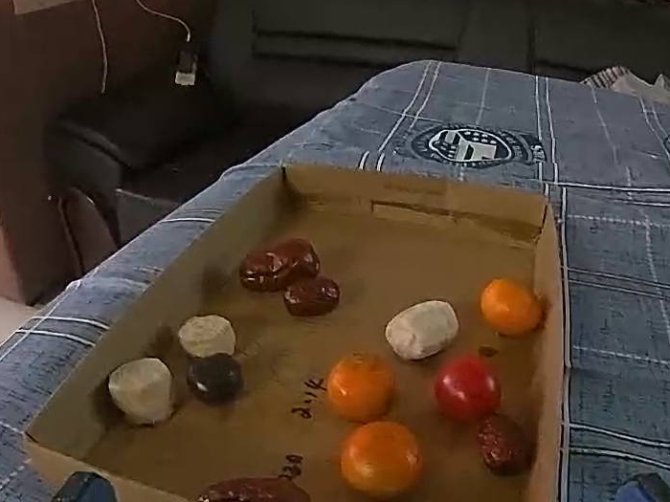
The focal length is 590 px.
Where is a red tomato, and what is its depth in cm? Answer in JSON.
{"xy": [467, 392], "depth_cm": 25.5}
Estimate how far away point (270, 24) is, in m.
1.564
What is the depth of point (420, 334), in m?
0.290
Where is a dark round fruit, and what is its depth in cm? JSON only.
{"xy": [212, 375], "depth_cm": 26.8}
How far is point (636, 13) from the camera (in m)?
1.253
